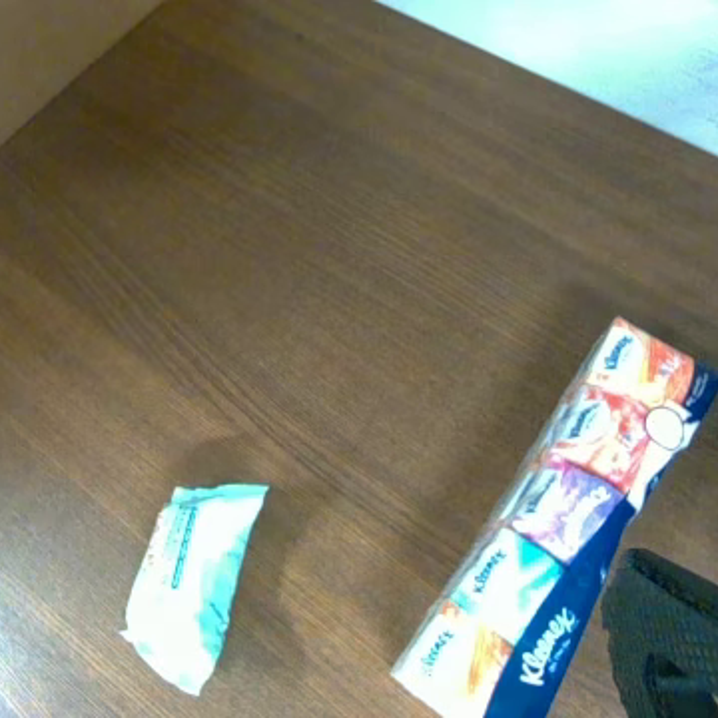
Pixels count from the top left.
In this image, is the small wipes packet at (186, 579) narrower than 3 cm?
no
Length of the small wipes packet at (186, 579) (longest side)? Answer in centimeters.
11.2 cm
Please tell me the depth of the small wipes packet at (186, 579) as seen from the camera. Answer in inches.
15.2 in
